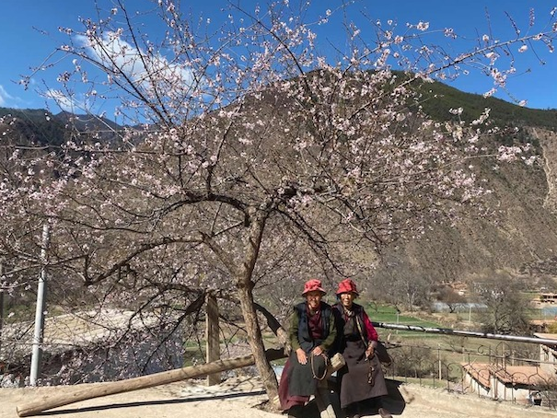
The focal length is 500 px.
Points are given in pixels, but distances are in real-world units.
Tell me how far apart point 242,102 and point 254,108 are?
2.13 ft

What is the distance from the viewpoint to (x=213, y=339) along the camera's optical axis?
5836 millimetres

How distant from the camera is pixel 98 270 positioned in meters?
5.92

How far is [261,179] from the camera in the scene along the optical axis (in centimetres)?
663

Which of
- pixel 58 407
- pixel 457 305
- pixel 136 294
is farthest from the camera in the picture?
pixel 457 305

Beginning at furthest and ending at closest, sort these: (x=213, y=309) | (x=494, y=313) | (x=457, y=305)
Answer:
(x=457, y=305), (x=494, y=313), (x=213, y=309)

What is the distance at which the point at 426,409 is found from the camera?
4.92 m

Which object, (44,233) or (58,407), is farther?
(44,233)

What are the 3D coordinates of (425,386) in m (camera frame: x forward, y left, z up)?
(5.30, -1.57, -1.89)

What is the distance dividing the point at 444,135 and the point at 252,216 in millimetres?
2378

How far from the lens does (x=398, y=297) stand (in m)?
47.2

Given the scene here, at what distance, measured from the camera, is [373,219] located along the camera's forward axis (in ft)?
20.4

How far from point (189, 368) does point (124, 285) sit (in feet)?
5.46

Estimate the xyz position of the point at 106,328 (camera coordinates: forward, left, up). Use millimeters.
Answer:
(6353, 2173, -1505)

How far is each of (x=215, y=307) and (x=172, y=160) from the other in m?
1.80

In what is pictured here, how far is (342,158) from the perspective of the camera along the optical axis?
17.9 feet

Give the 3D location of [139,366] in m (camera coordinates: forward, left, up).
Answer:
(7.22, 2.00, -2.27)

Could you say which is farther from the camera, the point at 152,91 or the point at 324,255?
the point at 324,255

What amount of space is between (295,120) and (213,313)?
2.46 meters

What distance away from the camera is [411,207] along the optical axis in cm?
610

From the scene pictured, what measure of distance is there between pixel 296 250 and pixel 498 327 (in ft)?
107

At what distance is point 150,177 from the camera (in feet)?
20.9
